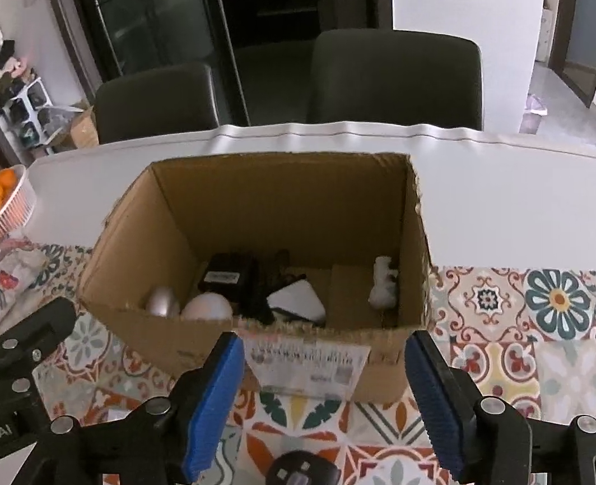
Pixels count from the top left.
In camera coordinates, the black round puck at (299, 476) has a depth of 8.7in.
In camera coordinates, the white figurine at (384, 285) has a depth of 12.3in.
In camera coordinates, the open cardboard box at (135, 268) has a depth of 11.0in.
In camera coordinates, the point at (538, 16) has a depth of 34.2in.
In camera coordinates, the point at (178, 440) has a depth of 2.7in.
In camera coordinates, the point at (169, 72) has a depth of 25.0in.
